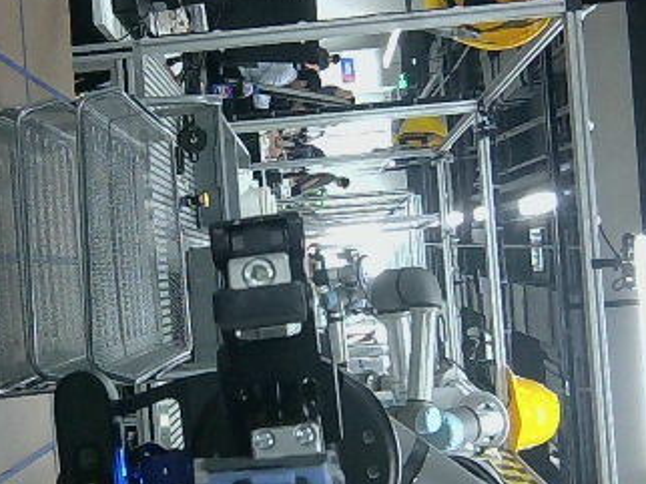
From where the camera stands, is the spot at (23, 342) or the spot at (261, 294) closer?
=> The spot at (261, 294).
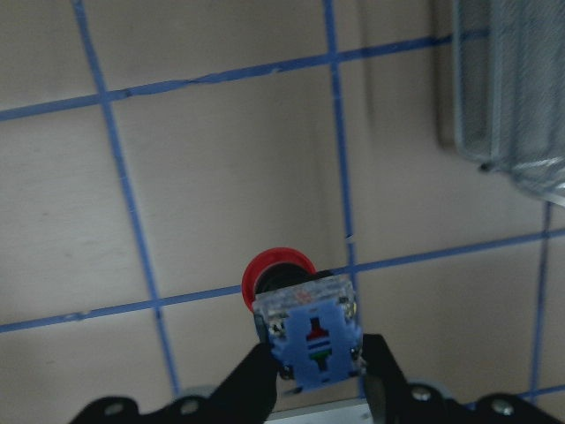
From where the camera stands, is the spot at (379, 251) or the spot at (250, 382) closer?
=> The spot at (250, 382).
